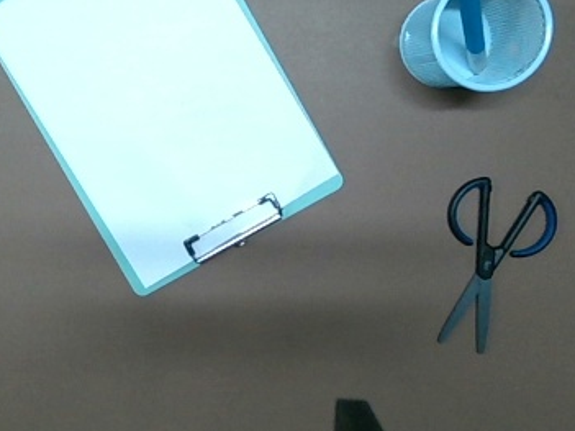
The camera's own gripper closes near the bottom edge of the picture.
For the jaws to point directly at the blue marker, the camera frame direction is up.
The forward offset of the clipboard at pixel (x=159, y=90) from the gripper's fingertips along the gripper's axis is 43.2 cm.
Along where the gripper points, the separation between its tips and the blue marker is 33.8 cm.
With respect to the fingers, the blue marker is located on the right.
